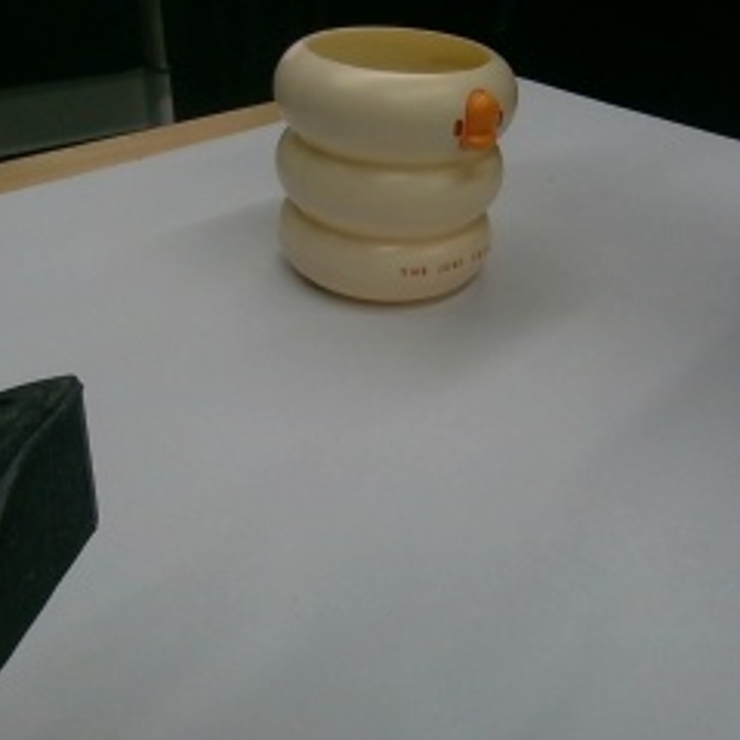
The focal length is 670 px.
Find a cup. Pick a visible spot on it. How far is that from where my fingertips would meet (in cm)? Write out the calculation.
Where the fingertips would meet: pixel (408, 415), depth ≈ 11.4 cm
Cup: pixel (393, 97), depth ≈ 24.8 cm
Forward = object depth − fingertip depth = 24.8 − 11.4 = 13.4 cm
Right of the fingertips ≈ 0.6 cm
Down from the fingertips ≈ -10.9 cm
Total distance = √(forward² + right² + down²) = √(13.4² + 0.6² + (-10.9)²) = 17.3 cm
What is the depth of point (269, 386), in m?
0.259
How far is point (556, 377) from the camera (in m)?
0.274
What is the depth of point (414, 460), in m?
0.231
